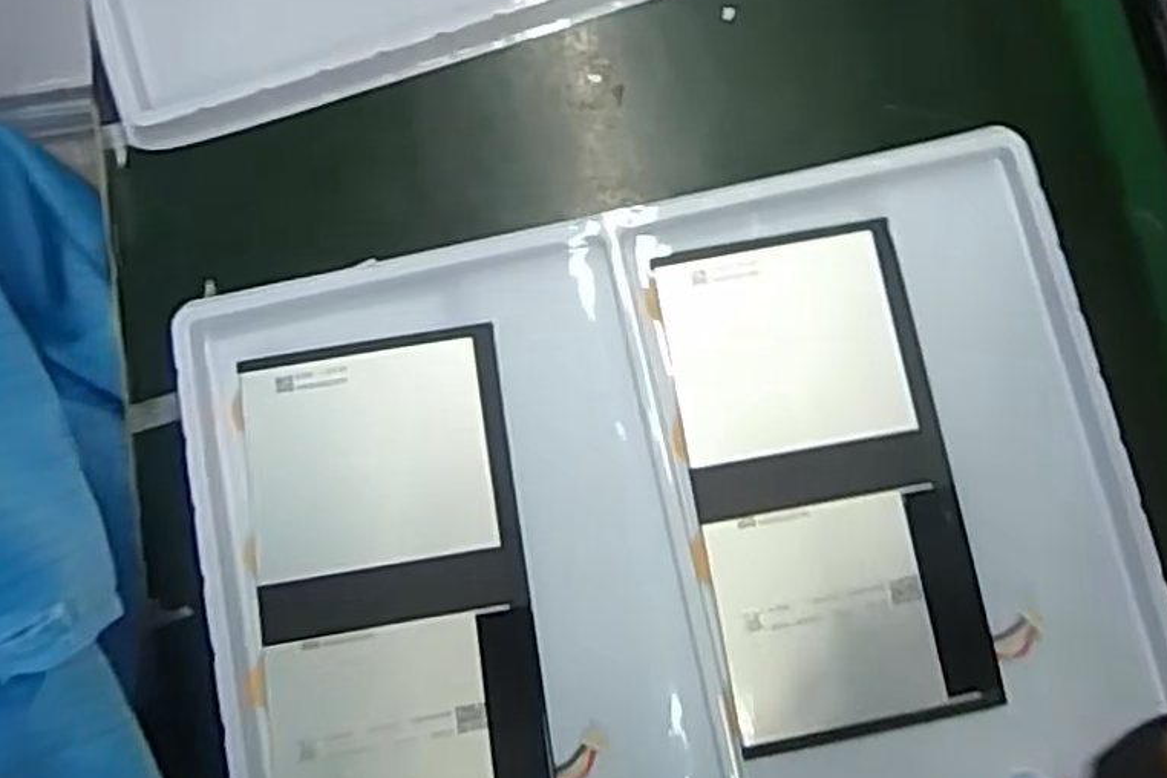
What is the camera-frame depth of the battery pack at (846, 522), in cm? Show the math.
Edges: (772, 237), (877, 732)
Actual span across the view ≈ 17.9 cm
Span in pixels = √((877 - 772)² + (732 - 237)²) = 506 px
Focal length ≈ 960 px
Depth = focal length · actual span / span in pixels = 960 · 17.9 / 506 = 34.0 cm
